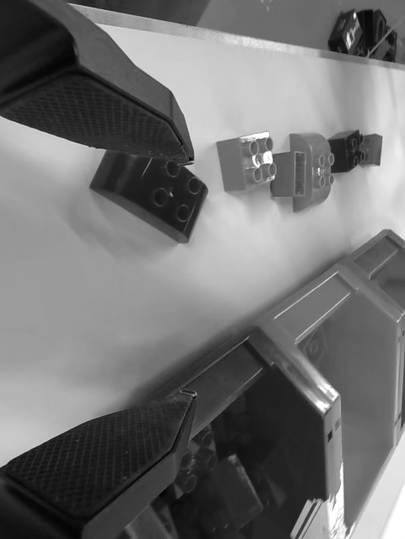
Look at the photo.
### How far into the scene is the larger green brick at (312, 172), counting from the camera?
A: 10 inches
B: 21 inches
A: 10 inches

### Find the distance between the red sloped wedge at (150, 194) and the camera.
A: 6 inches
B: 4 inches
A: 6 inches

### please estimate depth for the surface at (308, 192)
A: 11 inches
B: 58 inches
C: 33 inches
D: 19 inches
A: 11 inches

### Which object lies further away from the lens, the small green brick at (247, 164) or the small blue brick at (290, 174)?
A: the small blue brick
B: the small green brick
A: the small blue brick

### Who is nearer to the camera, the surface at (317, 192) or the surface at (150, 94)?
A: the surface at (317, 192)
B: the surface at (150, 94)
B: the surface at (150, 94)

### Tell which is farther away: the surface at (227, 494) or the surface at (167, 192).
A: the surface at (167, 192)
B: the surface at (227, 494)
B: the surface at (227, 494)

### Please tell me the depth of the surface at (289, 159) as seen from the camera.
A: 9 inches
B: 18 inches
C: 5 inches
A: 9 inches

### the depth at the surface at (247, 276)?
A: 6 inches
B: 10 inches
B: 10 inches

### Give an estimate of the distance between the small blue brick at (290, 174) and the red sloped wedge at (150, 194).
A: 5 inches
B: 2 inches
A: 5 inches

